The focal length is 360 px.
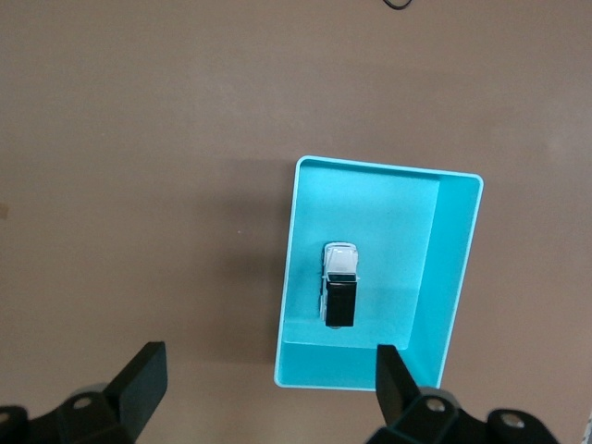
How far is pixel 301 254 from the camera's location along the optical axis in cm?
56.5

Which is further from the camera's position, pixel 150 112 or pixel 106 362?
pixel 106 362

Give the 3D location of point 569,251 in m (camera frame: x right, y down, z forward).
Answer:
(0.451, 0.046, 0.590)

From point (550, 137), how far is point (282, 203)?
426mm

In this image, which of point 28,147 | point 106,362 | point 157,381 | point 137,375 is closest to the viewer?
point 137,375

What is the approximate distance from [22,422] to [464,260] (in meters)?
0.483

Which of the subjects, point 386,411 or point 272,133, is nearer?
point 386,411

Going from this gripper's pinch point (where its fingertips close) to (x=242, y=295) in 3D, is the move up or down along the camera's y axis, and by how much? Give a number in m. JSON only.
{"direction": "down", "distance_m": 0.055}

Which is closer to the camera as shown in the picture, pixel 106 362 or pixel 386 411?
pixel 386 411

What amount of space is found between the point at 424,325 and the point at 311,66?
1.406 ft

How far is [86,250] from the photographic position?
0.539 metres

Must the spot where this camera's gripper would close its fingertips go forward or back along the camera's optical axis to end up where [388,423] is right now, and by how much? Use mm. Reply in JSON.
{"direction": "back", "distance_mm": 38}

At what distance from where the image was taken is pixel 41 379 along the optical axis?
578 millimetres

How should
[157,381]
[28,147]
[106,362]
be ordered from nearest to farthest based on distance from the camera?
[157,381], [28,147], [106,362]

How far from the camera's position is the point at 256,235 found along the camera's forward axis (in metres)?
0.552

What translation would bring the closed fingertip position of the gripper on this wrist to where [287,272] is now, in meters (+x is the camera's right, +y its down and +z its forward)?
(-0.003, 0.003, 0.298)

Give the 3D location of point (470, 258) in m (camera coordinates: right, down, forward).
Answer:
(0.281, 0.057, 0.581)

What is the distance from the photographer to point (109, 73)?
490 mm

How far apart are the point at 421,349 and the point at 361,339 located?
96 millimetres

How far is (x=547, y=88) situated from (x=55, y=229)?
0.765 meters

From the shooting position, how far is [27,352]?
0.567 meters

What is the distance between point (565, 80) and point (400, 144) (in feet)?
0.867

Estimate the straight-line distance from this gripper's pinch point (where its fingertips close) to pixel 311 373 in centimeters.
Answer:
40.4

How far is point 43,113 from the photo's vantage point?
1.623ft

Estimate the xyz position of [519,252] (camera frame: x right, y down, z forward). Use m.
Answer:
(0.364, 0.047, 0.584)

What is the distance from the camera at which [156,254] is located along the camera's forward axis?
1.795ft

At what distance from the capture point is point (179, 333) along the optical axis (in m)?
0.577
